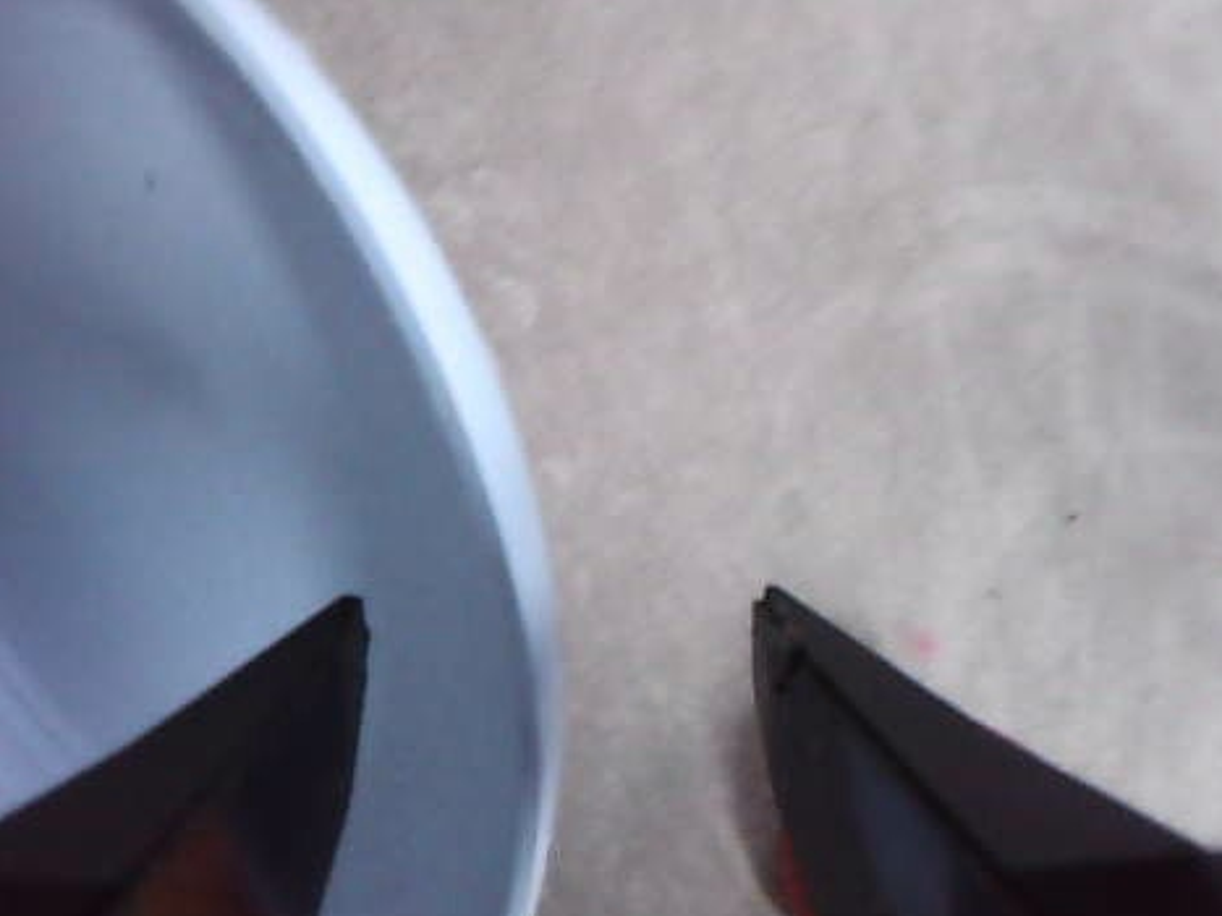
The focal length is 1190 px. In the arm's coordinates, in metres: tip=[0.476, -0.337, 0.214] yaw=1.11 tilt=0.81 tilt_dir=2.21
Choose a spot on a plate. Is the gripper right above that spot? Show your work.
Plate: pixel (45, 393)
Spot straight below the gripper: (403, 716)
Offset right in the picture ≈ -0.052 m
Offset up in the picture ≈ 0.053 m
Picture right, in the arm's axes = (cos(yaw), sin(yaw)) = (cos(1.11), sin(1.11)) = (0.445, 0.896)
Picture up, in the arm's axes = (-sin(yaw), cos(yaw)) = (-0.896, 0.445)
Move = offset right × picture right + offset up × picture up = -0.052 × (0.445, 0.896) + 0.053 × (-0.896, 0.445) = (-0.071, -0.023) m
Goal = tip + move = (0.476, -0.337) + (-0.071, -0.023) = (0.405, -0.360) m
Length of the move = √((-0.071)² + (-0.023)²) = 0.075 m
Lined up (within 0.02 m)? 0.075 ≥ 0.02, so no
